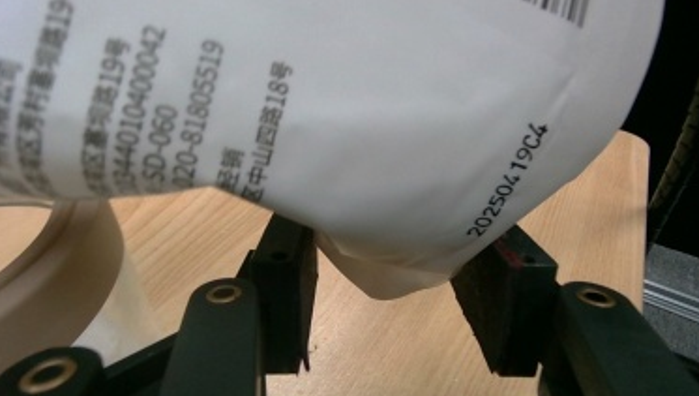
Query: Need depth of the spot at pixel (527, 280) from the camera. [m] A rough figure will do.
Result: It's about 0.07 m away.
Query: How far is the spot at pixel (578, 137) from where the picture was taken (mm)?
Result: The camera is 59 mm from the spot at pixel (578, 137).
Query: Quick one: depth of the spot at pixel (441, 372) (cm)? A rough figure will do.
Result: The camera is 15 cm from the spot at pixel (441, 372).
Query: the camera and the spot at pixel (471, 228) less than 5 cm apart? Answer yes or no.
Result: no
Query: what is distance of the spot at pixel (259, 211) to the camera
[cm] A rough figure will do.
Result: Roughly 24 cm from the viewpoint.
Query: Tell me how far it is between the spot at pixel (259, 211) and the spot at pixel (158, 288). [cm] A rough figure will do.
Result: It comes to 7 cm.
